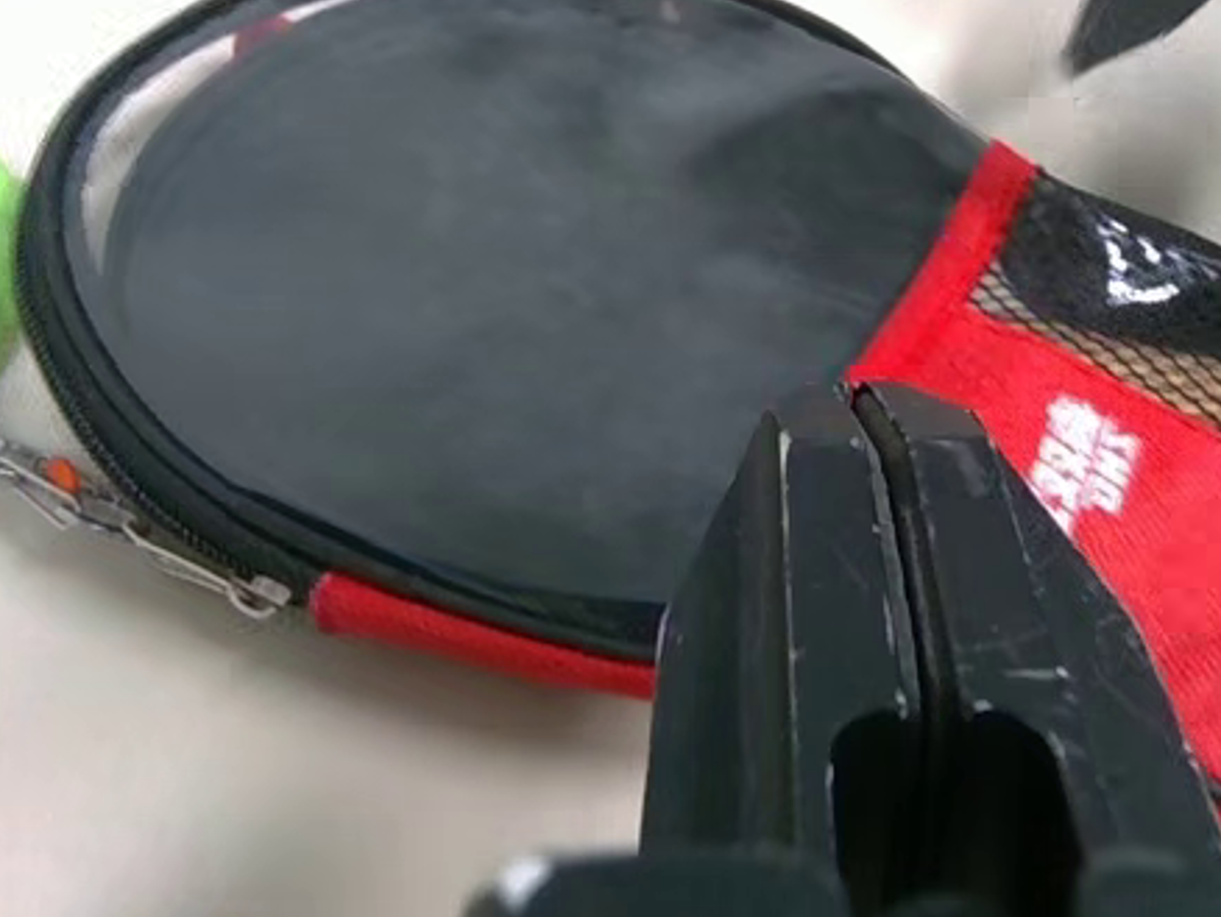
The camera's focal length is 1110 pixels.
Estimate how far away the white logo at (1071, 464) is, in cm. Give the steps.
Actual size ≈ 1.6 cm
Opposite edges: (1038, 454), (1131, 483)
Size in the image = √((1131 − 1038)² + (483 − 454)²) = 97 px
Distance = focal length × actual size ÷ size in the image = 1110 × 1.6 ÷ 97 = 18.3 cm
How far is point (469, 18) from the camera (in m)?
0.237
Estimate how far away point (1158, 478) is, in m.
0.179
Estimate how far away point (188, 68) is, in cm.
21.2
